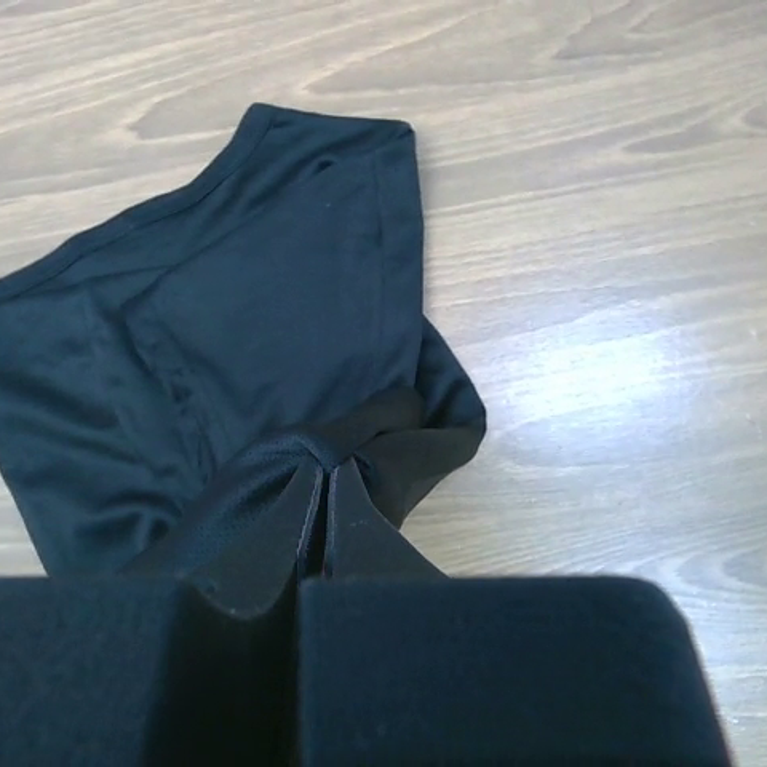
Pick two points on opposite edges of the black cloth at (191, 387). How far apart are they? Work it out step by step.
Actual size ≈ 25.2 cm
Edge pixels: (2, 474), (420, 283)
Size in pixels = √((420 − 2)² + (474 − 283)²) = 460 px
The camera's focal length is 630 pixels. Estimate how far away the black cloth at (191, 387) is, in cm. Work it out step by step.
Depth = focal length × actual size / size in pixels = 630 × 25.2 / 460 = 34.5 cm
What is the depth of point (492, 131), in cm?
33.0
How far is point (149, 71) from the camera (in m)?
0.368
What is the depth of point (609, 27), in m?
0.326
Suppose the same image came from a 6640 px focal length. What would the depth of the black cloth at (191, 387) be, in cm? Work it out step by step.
Depth = focal length × actual size / size in pixels = 6640 × 25.2 / 460 = 363.8 cm
